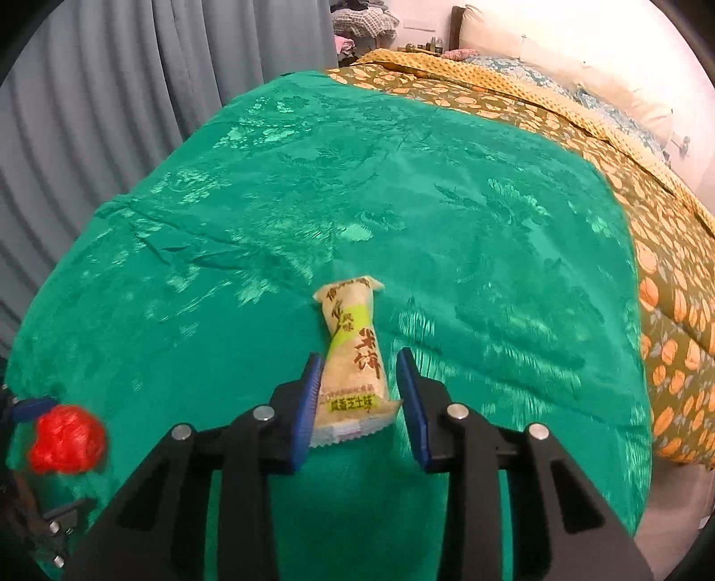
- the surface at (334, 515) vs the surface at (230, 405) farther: the surface at (230, 405)
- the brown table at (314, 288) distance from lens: not visible
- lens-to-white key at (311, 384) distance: can't see any white key
